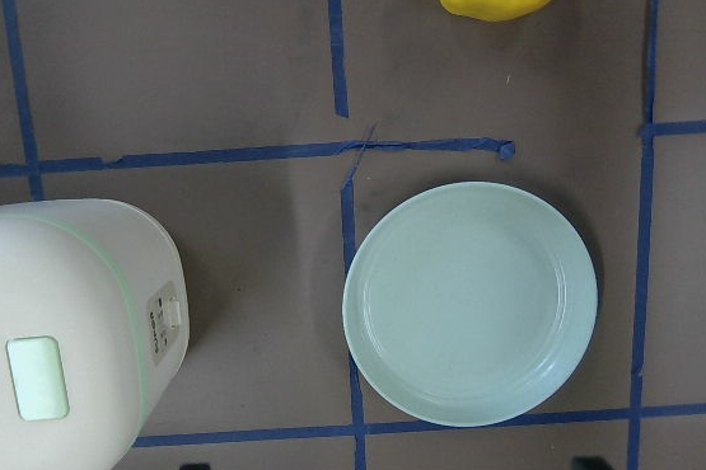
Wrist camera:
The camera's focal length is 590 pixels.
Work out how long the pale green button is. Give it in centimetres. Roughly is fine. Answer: around 4cm
